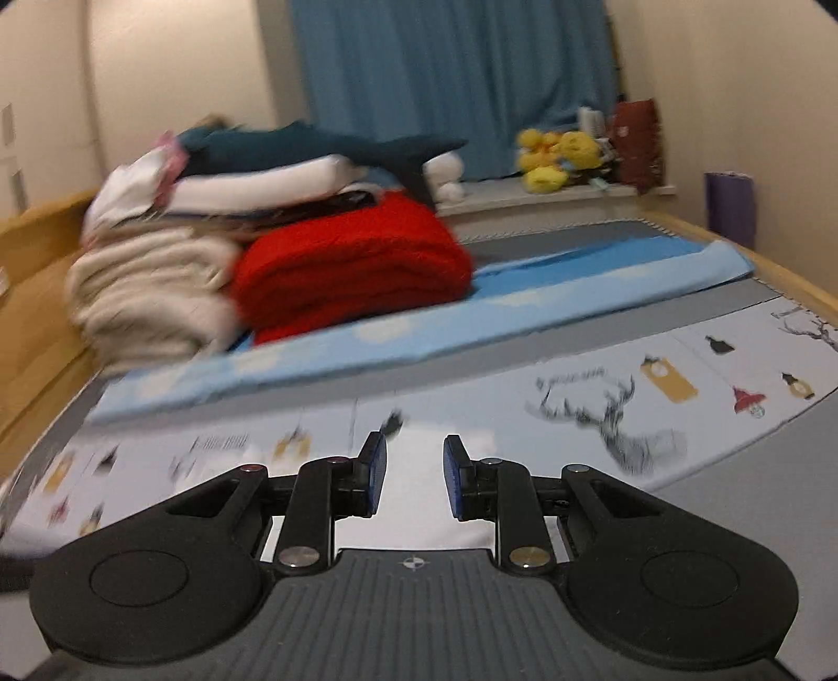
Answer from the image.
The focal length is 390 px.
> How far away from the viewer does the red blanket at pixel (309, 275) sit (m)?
0.838 m, roughly.
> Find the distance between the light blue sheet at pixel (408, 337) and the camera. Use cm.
Depth: 79.1 cm.
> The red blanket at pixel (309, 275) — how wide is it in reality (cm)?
It's about 24.8 cm across.
